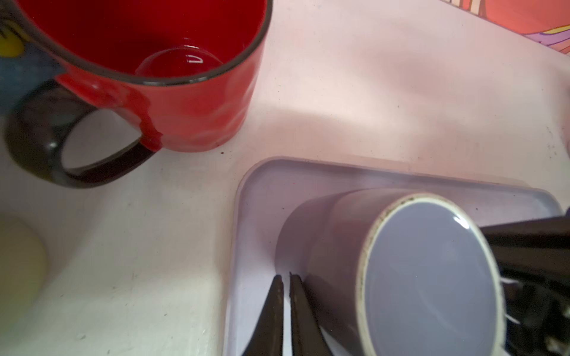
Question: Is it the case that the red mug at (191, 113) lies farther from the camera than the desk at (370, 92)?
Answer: no

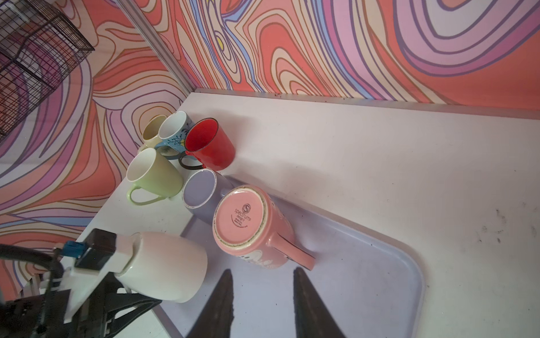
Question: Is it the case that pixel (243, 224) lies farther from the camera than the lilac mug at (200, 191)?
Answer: no

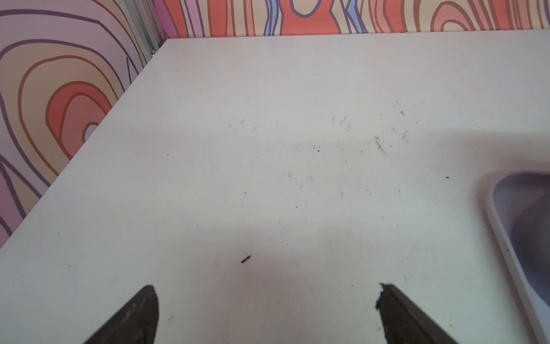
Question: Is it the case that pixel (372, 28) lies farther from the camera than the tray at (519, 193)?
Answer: yes

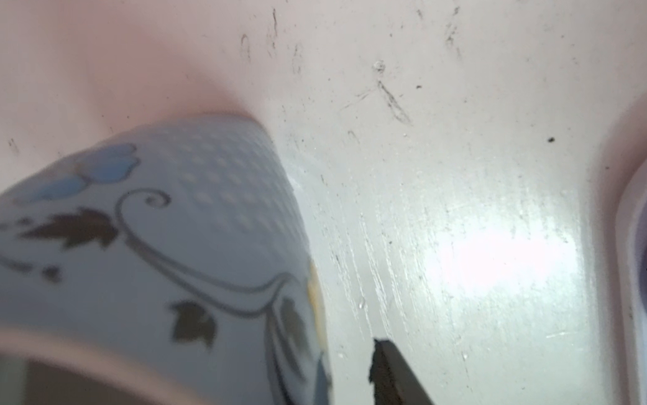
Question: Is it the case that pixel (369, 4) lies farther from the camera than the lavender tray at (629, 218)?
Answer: no

